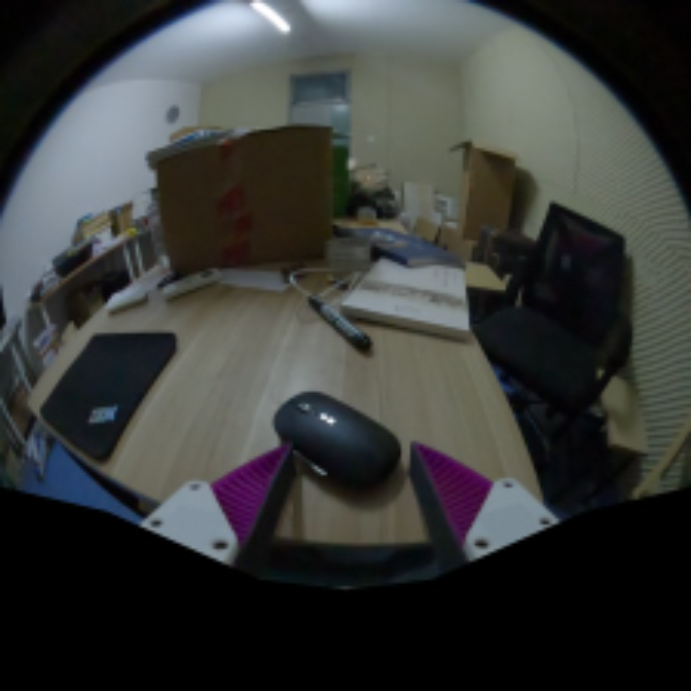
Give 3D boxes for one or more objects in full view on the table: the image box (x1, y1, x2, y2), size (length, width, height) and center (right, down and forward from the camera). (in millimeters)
- black computer mouse: [275, 392, 401, 487]; [94, 47, 34]; [-9, 72, 189] mm

